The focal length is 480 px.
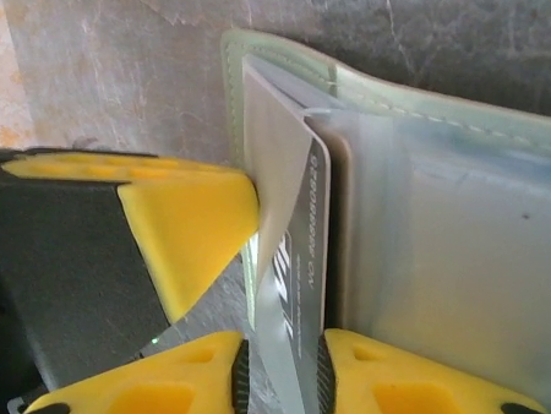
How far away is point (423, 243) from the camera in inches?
3.06

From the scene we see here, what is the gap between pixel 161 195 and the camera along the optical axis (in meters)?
0.108

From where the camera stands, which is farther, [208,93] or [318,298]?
[208,93]

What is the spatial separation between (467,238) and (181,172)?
77 millimetres

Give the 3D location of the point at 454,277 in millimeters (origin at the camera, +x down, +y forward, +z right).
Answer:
(11, 74, 28)

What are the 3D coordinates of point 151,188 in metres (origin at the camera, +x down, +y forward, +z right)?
(-0.004, 0.106, -0.027)

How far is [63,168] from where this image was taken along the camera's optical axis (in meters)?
0.120

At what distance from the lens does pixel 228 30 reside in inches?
5.07

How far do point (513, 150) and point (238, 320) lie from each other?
148mm

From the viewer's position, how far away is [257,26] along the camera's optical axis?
11.7 cm

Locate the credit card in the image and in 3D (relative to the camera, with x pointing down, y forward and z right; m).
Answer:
[295, 254], at (0.011, 0.111, 0.005)

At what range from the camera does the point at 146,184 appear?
106 mm

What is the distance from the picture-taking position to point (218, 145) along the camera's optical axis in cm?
15.7

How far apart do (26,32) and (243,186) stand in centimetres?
33.8

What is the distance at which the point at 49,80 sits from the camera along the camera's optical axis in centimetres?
35.8

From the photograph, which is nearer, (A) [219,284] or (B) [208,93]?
(B) [208,93]

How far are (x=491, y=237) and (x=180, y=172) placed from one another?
0.265 feet

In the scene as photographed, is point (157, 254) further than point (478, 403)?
Yes
